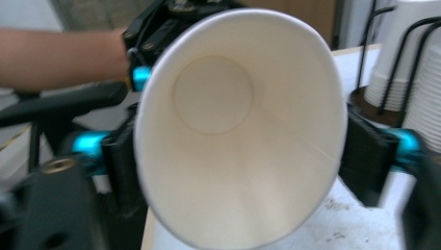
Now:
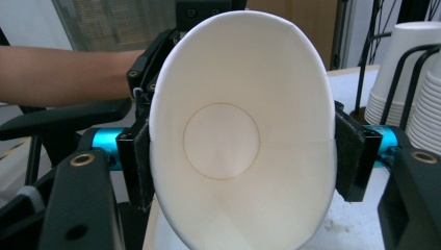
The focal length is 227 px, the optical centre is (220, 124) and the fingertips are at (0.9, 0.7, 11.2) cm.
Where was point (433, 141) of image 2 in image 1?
[434, 117]
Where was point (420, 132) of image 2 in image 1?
[421, 109]
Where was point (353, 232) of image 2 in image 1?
[352, 210]
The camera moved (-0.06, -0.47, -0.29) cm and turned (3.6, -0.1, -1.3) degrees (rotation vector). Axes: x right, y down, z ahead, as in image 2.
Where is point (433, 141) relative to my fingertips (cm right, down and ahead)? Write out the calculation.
Same point in image 1: (434, 117)
Lens distortion: small
Corrected for the turn = (434, 117) rotated by (-3.6, 0.1, 1.3) degrees = (435, 136)
Parallax in y = 136 - 141 = -5 px, too small to triangulate
Estimated depth: about 22.0 cm
Right of the camera: about 20.8 cm
Down from the camera: about 1.6 cm
Offset = (right, down, depth) - fingertips = (20.8, 1.6, 22.0) - (0.9, 0.7, 11.2) = (19.9, 0.9, 10.8) cm
Is that point where the fingertips would close? no
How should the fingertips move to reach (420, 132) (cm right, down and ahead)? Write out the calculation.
Same point in image 1: (421, 109)
Lens distortion: small
Corrected for the turn = (421, 109) rotated by (-3.6, 0.1, 1.3) degrees = (422, 128)
Parallax in y = 128 - 132 = -4 px, too small to triangulate
Estimated depth: about 23.2 cm
Right of the camera: about 20.7 cm
Down from the camera: about 0.8 cm
Offset = (right, down, depth) - fingertips = (20.7, 0.8, 23.2) - (0.9, 0.7, 11.2) = (19.8, 0.1, 12.0) cm
Is that point where the fingertips would close? no
